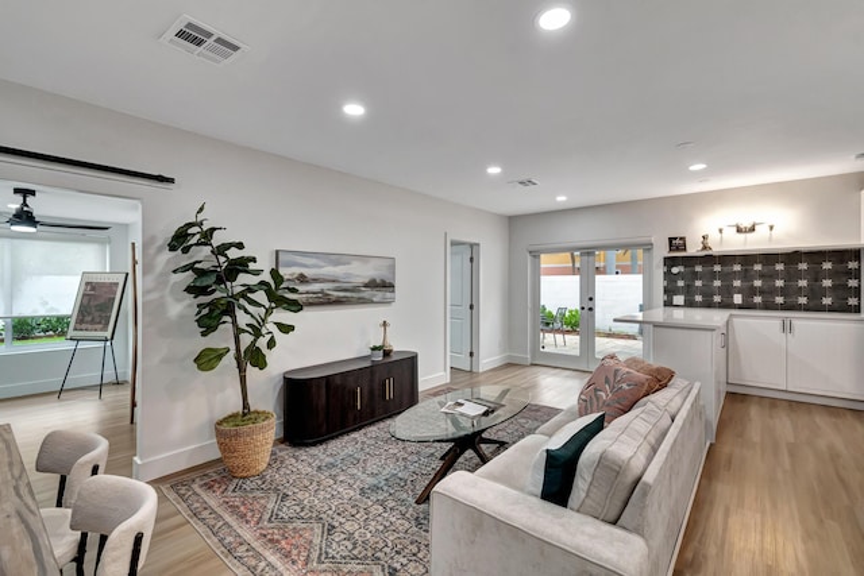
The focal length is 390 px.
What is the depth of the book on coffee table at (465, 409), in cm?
300.8
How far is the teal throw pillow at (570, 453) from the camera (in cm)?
146.0
